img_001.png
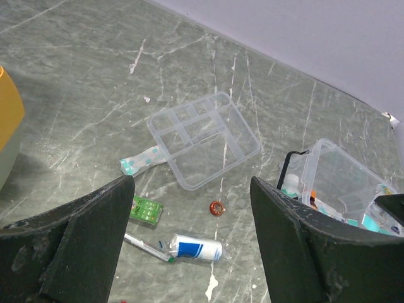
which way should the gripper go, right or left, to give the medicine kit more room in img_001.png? left
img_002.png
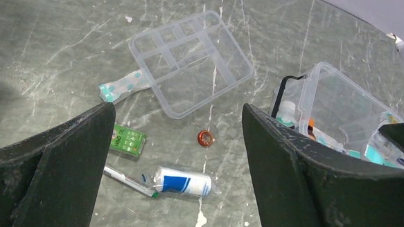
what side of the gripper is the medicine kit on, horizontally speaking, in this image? right
